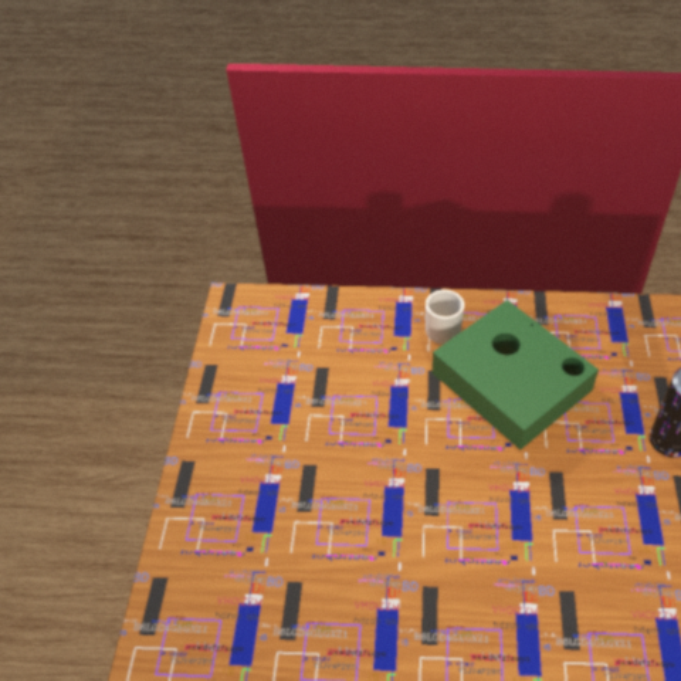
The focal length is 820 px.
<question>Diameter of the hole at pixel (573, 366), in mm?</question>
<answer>31</answer>
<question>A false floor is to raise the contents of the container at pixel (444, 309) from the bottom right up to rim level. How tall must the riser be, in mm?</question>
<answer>52</answer>
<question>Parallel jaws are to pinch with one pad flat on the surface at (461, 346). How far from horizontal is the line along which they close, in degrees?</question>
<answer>90</answer>
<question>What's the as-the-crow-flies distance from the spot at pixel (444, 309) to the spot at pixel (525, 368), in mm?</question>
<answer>168</answer>
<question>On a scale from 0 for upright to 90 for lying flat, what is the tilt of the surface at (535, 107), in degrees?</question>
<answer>0</answer>
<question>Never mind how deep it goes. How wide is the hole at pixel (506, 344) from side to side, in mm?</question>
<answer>39</answer>
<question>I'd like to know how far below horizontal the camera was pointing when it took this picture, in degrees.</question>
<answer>50</answer>
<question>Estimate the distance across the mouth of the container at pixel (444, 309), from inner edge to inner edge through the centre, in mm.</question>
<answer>48</answer>
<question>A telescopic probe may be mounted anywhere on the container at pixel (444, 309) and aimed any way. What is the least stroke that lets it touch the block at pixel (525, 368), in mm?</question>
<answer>19</answer>
